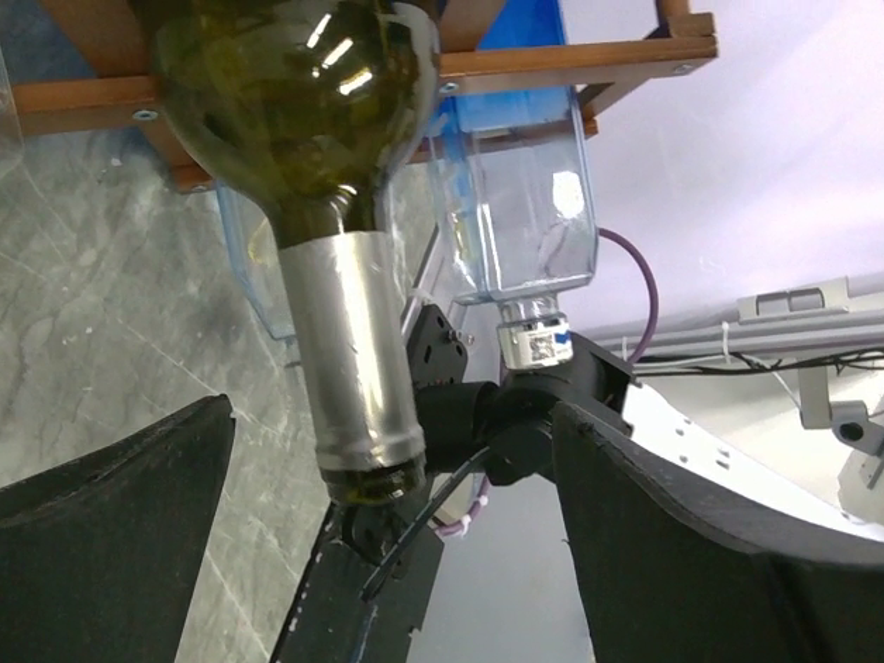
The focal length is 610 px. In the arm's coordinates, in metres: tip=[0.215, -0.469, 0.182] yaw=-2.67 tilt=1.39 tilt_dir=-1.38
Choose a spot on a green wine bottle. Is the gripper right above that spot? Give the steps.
Green wine bottle: pixel (299, 78)
Spot straight below the gripper: (336, 420)
Gap right in the picture ≈ -0.042 m
Gap up in the picture ≈ 0.069 m
Picture right, in the arm's axes = (cos(yaw), sin(yaw)) = (cos(-2.67), sin(-2.67)) = (-0.891, -0.454)
Picture up, in the arm's axes = (-sin(yaw), cos(yaw)) = (0.454, -0.891)
Move = gap right × picture right + gap up × picture up = -0.042 × (-0.891, -0.454) + 0.069 × (0.454, -0.891) = (0.069, -0.042) m
Target = tip + move = (0.215, -0.469) + (0.069, -0.042) = (0.284, -0.511) m
Distance to move = √(0.069² + (-0.042)²) = 0.081 m
Lined up (within 0.02 m)? 0.081 ≥ 0.02, so no
